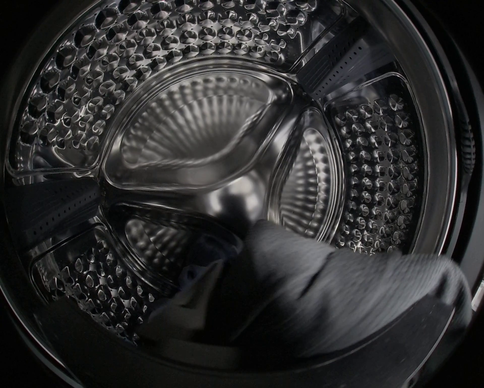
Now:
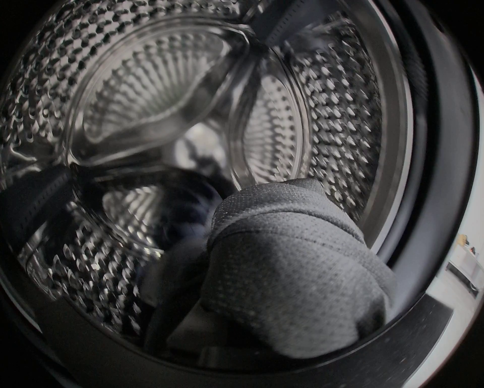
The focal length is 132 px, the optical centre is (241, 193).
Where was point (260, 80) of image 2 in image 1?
[303, 132]
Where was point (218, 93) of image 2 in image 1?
[263, 142]
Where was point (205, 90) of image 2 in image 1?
[249, 138]
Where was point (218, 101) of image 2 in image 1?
[261, 152]
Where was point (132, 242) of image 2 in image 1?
[147, 270]
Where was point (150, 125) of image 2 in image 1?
[189, 167]
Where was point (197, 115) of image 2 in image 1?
[239, 166]
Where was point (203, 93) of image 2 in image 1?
[247, 141]
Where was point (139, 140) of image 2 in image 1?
[175, 179]
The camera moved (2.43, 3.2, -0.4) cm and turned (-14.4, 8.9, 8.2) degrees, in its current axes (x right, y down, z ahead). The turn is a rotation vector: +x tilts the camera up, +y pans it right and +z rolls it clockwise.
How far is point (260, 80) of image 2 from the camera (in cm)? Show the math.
In image 1: (303, 132)
Lens distortion: too large to triangulate
Depth by eye ≈ 20.0 cm
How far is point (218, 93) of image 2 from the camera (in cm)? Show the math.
In image 1: (263, 142)
Lens distortion: too large to triangulate
Depth by eye ≈ 17.7 cm
